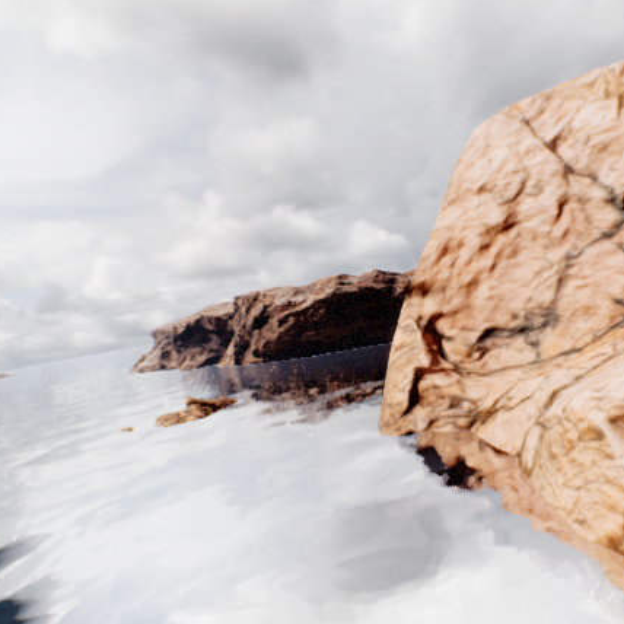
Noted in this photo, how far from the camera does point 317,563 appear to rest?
64.2ft

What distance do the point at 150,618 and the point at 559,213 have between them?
40160 mm

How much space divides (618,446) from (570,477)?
2790 millimetres

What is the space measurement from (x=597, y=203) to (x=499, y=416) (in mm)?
20896

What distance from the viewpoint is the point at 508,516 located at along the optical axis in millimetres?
19628

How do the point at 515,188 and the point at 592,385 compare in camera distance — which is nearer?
the point at 592,385

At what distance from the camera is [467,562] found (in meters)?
17.1

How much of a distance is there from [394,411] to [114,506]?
66.2ft

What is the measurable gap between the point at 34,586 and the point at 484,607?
2071 cm

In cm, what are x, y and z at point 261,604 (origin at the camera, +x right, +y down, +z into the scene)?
(-181, 1104, 1769)

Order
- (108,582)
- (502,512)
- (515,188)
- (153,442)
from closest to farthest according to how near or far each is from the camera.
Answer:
(502,512) < (108,582) < (515,188) < (153,442)

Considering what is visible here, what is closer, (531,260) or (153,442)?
(531,260)

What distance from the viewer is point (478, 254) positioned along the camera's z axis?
42.7 meters

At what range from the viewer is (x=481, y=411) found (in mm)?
31929

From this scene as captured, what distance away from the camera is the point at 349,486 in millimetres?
26854

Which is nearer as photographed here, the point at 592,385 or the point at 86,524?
the point at 592,385

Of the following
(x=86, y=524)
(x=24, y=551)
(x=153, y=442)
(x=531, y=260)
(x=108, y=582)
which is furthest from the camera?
(x=153, y=442)

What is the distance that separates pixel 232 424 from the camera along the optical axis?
160ft

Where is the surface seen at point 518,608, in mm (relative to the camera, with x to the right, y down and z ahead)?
(6677, 9587, 14159)

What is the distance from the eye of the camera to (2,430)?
7557cm

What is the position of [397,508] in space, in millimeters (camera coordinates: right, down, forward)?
(4359, 9872, 22878)

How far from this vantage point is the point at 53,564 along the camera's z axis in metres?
25.2

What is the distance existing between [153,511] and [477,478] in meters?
19.6
